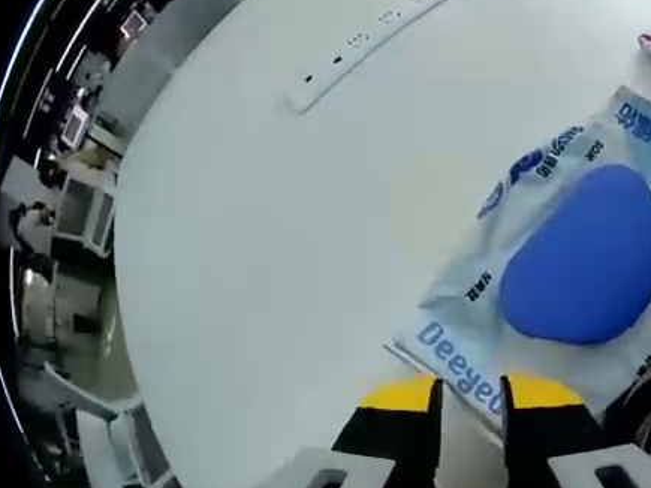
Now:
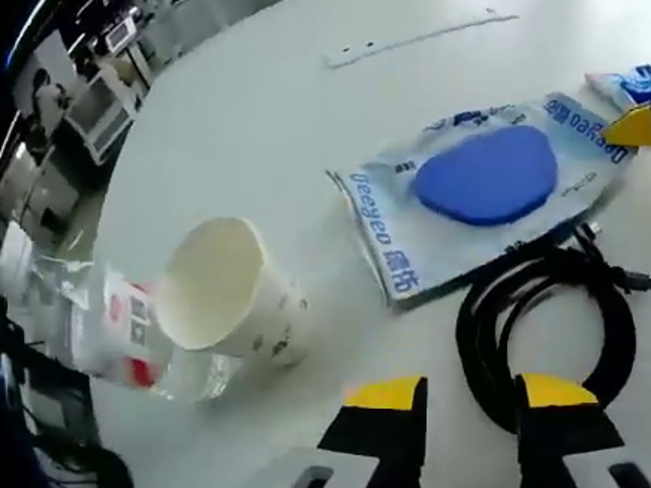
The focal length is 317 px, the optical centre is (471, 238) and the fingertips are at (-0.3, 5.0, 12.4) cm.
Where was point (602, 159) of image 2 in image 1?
out of view
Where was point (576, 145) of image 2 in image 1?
out of view
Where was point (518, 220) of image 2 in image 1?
[639, 320]
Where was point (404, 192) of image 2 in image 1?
[490, 320]
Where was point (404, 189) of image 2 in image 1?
[489, 315]
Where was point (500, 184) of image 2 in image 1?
[608, 275]
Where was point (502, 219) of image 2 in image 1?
[621, 327]
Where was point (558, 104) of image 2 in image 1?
[635, 111]
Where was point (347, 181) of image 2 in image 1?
[418, 349]
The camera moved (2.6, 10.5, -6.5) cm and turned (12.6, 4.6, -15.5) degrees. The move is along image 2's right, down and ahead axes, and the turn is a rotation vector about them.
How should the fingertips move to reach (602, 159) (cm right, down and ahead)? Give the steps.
Match in image 1: out of view, so can't triangulate
Depth: about 21.9 cm
Right of the camera: about 9.9 cm
Down from the camera: about -5.9 cm
Offset = (right, down, depth) - fingertips = (9.9, -5.9, 21.9) - (-0.3, 5.0, 12.4) = (10.2, -10.9, 9.5) cm
Between the fingers? no
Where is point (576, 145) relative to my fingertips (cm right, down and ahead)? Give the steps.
Match in image 1: out of view, so can't triangulate
Depth: about 23.2 cm
Right of the camera: about 8.3 cm
Down from the camera: about -7.3 cm
Offset = (right, down, depth) - fingertips = (8.3, -7.3, 23.2) - (-0.3, 5.0, 12.4) = (8.6, -12.3, 10.8) cm
Between the fingers? no
